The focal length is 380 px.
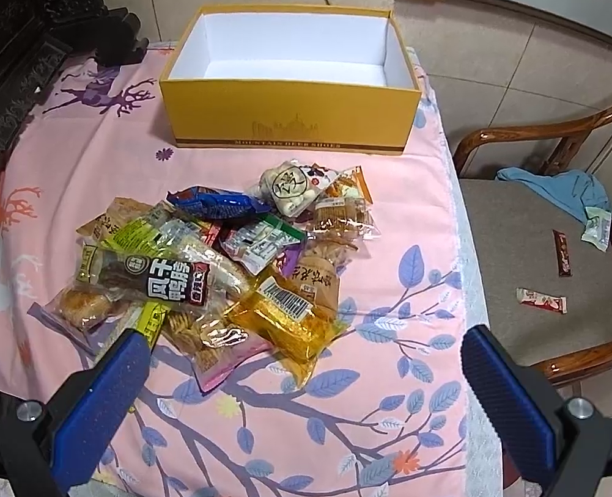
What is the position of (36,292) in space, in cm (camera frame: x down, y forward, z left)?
(6.2, 38.6, 34.0)

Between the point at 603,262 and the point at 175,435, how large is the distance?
0.962 meters

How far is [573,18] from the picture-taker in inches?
20.81

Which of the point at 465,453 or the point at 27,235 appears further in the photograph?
the point at 27,235

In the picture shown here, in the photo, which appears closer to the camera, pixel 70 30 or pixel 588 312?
pixel 70 30

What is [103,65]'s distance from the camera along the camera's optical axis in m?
0.622

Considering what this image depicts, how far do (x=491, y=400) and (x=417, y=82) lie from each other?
42.2 cm

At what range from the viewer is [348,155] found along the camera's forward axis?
0.513 meters

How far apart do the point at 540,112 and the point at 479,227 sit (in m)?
0.397

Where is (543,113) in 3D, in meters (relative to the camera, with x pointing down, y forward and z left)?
(-0.350, 0.811, -0.634)

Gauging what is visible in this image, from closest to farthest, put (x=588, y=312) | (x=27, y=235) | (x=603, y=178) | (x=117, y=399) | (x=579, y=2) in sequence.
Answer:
(x=117, y=399) < (x=27, y=235) < (x=579, y=2) < (x=588, y=312) < (x=603, y=178)

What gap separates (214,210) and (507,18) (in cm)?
70.3

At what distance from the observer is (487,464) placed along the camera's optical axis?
1.048 ft

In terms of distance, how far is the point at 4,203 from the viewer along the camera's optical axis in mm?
431

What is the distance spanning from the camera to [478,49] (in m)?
0.673

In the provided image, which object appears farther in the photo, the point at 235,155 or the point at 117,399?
the point at 235,155

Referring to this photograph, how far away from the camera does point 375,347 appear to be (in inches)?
15.21

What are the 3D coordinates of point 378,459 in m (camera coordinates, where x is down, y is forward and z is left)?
(0.210, 0.327, -0.070)

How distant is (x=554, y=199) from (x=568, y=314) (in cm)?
31.2

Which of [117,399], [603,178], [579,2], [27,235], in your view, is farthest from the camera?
[603,178]

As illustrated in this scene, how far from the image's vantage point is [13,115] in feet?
1.487

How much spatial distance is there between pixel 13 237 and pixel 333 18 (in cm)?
59.6

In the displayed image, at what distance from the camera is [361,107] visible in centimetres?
43.9
